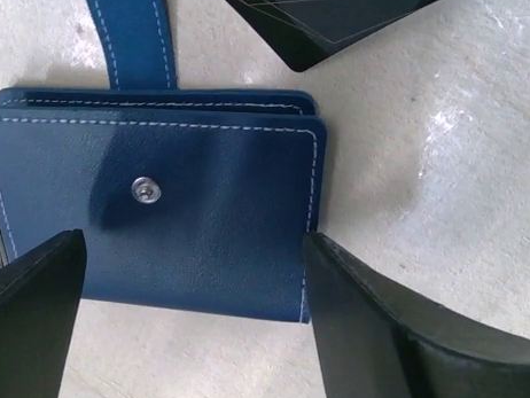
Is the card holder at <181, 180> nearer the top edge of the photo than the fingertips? yes
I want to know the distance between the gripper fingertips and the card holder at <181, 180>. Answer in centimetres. around 1.8cm
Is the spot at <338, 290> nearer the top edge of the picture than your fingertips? no
